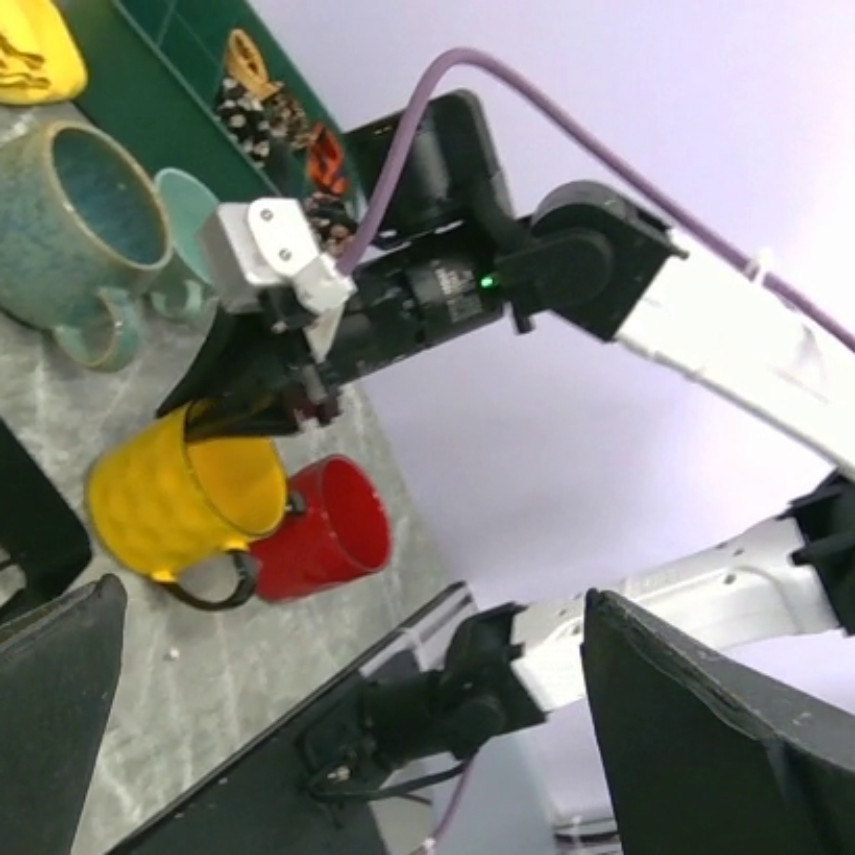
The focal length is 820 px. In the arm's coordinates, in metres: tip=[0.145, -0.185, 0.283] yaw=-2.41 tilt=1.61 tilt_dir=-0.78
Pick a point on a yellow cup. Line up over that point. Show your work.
Yellow cup: pixel (174, 501)
Going straight down, the gripper lands: left of the image
Error right in the image ≈ 0.107 m
Error up in the image ≈ 0.216 m
Image right, in the arm's axes = (cos(yaw), sin(yaw)) = (cos(-2.41), sin(-2.41)) = (-0.744, -0.668)
Image up, in the arm's axes = (-sin(yaw), cos(yaw)) = (0.668, -0.744)
Move = error right × image right + error up × image up = 0.107 × (-0.744, -0.668) + 0.216 × (0.668, -0.744) = (0.065, -0.232) m
Goal = tip + move = (0.145, -0.185) + (0.065, -0.232) = (0.210, -0.417) m
Distance to move = √(0.065² + (-0.232)²) = 0.241 m
Lined up to begin with (within 0.02 m)? 0.241 ≥ 0.02, so no
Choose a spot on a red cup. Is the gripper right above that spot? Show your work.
Red cup: pixel (332, 541)
Going straight down, the gripper lands: left of the image
Error right in the image ≈ 0.220 m
Error up in the image ≈ 0.261 m
Image right, in the arm's axes = (cos(yaw), sin(yaw)) = (cos(-2.41), sin(-2.41)) = (-0.744, -0.668)
Image up, in the arm's axes = (-sin(yaw), cos(yaw)) = (0.668, -0.744)
Move = error right × image right + error up × image up = 0.220 × (-0.744, -0.668) + 0.261 × (0.668, -0.744) = (0.011, -0.341) m
Goal = tip + move = (0.145, -0.185) + (0.011, -0.341) = (0.156, -0.526) m
Distance to move = √(0.011² + (-0.341)²) = 0.341 m
Lined up (within 0.02 m)? 0.341 ≥ 0.02, so no
